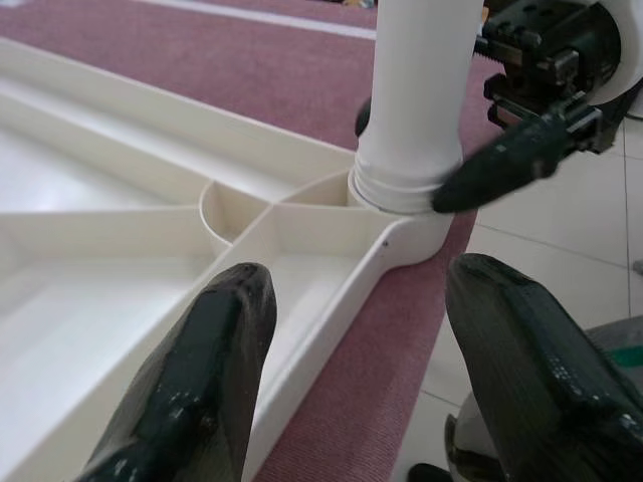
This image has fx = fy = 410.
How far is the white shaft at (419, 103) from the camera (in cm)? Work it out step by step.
True span ≈ 3.9 cm
Endpoints: (373, 95), (460, 110)
Span in pixels = √((460 − 373)² + (110 − 95)²) = 88 px
Distance from the camera = focal length × true span / span in pixels = 410 × 3.9 / 88 = 18.2 cm
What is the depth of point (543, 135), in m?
0.170
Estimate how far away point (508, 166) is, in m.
0.173
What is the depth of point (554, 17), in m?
0.180
